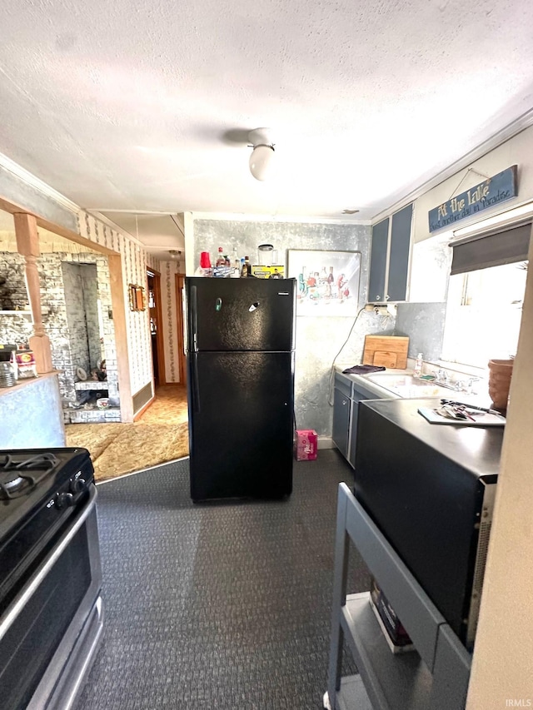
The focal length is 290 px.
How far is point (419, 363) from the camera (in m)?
2.566
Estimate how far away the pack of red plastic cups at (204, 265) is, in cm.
268.9
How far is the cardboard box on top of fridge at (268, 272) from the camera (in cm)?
246.7
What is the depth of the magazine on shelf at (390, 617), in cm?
91.6
